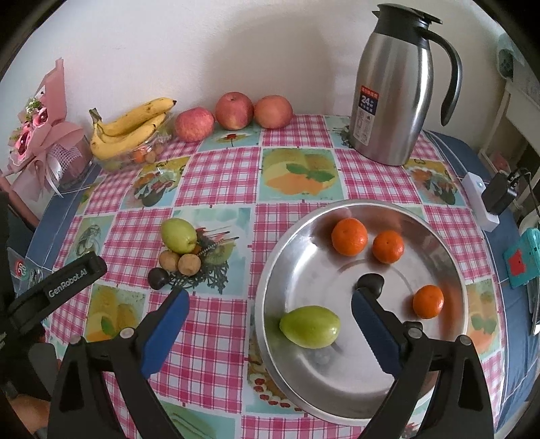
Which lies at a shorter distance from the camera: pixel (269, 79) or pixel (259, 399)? Pixel (259, 399).
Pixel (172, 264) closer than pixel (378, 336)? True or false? False.
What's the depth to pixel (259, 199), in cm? 27.1 cm.
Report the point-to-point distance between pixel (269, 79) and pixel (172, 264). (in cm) 37.8 cm.
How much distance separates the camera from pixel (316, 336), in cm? 15.3 cm.
